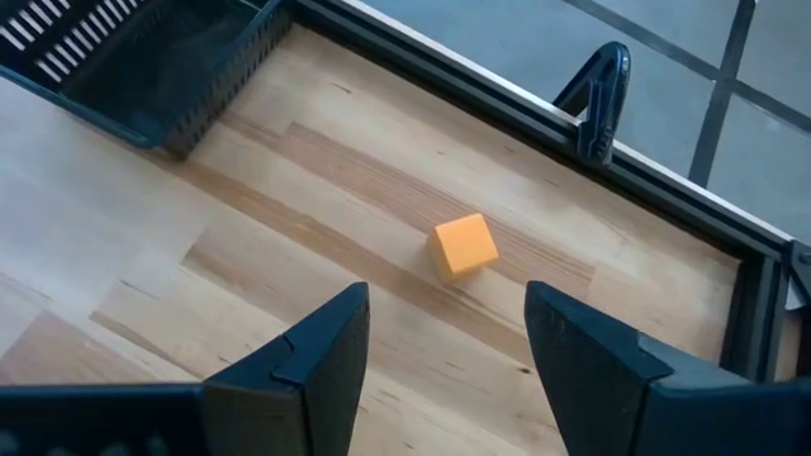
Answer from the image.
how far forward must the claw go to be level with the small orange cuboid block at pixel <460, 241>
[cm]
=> I'd say 12 cm.
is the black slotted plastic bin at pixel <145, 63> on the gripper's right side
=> no
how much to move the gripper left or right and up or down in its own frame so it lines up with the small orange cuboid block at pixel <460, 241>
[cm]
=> You'd move 2 cm right and 3 cm down.
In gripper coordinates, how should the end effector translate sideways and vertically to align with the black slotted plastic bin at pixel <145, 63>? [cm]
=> It's 19 cm left and 6 cm up.
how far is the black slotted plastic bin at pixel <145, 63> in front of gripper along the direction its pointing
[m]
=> 0.19 m along the approach axis.
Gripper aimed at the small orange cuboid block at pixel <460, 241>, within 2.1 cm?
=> no
